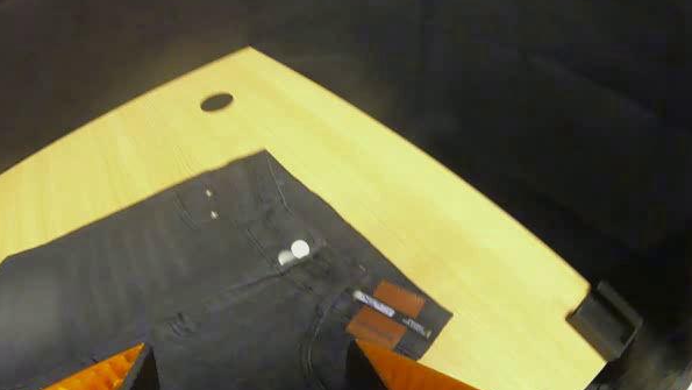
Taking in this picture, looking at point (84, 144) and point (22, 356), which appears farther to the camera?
point (84, 144)

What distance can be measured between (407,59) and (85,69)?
0.631m

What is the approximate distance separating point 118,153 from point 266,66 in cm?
30.8

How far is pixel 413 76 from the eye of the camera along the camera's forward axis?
2.635 ft

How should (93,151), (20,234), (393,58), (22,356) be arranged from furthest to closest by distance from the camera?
(393,58) > (93,151) > (20,234) > (22,356)

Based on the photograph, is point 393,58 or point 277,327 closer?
point 277,327

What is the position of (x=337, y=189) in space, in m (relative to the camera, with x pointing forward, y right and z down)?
(0.420, -0.009, -0.007)

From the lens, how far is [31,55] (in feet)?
1.141

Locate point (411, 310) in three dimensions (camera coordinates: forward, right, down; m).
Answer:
(0.302, 0.060, 0.108)

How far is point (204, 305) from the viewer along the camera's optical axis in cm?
30.4

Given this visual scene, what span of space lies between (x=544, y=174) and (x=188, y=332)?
2.827ft

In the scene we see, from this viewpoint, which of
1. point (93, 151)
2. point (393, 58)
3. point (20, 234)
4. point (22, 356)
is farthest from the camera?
point (393, 58)

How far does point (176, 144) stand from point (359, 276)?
32.6cm

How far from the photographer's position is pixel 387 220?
39.1 centimetres

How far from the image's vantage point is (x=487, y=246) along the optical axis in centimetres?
37.2

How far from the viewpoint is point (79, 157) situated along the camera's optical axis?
46.1cm

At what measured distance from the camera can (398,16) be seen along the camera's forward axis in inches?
26.79

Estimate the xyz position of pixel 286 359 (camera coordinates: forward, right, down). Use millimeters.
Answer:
(275, -40, 151)

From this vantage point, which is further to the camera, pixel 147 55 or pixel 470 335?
pixel 147 55

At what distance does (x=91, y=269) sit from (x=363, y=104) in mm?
693

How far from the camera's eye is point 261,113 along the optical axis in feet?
1.697

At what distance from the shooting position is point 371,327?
11.47 inches

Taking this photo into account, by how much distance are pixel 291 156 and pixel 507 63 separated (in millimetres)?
511
